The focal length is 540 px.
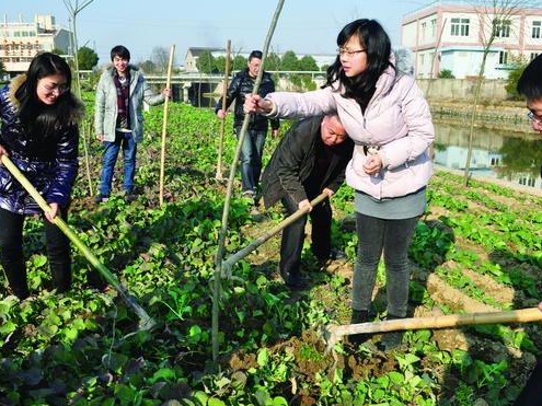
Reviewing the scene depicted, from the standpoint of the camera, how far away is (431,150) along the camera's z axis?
15662mm

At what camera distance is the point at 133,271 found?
4153mm

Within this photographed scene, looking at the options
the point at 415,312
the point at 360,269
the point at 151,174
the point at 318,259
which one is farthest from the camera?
the point at 151,174

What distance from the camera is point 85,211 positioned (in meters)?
5.20

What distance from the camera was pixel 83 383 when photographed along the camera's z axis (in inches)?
95.6

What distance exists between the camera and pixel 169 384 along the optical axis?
2.42 meters

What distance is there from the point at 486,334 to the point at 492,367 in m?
0.49

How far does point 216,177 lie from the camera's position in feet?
25.3

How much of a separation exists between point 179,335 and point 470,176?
873 centimetres

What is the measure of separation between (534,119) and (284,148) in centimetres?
208

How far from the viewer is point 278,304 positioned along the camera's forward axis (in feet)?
11.7

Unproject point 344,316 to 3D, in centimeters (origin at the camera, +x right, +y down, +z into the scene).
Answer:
(51, 79, 377)

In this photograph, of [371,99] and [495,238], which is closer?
[371,99]

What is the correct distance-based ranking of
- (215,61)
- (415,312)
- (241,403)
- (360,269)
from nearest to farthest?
1. (241,403)
2. (360,269)
3. (415,312)
4. (215,61)

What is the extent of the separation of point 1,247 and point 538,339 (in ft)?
11.4

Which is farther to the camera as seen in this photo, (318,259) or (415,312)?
(318,259)

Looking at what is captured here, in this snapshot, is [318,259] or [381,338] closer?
[381,338]

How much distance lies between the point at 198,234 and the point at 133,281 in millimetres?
1091

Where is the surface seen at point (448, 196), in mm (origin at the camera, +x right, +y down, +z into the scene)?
(2391, -89, 7253)

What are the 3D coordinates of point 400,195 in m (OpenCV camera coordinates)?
(0.67, -0.04, 2.78)

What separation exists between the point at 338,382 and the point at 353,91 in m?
1.46

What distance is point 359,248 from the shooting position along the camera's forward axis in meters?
3.04

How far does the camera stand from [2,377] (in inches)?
97.3
